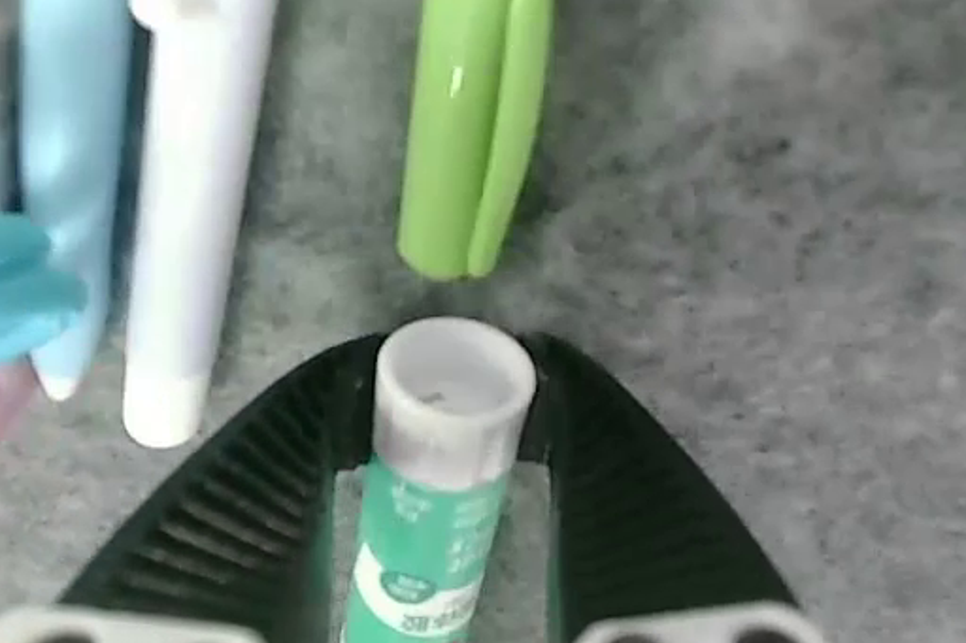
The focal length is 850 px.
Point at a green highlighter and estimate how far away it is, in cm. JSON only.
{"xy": [480, 93], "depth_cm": 9.3}
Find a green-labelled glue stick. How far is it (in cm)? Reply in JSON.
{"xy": [436, 510], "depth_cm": 11.1}
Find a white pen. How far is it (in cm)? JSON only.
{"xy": [219, 57], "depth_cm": 9.4}
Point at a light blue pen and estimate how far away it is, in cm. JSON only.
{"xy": [70, 76], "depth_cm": 9.7}
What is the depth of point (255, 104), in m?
0.100
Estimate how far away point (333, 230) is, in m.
0.113
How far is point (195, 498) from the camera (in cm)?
9.1
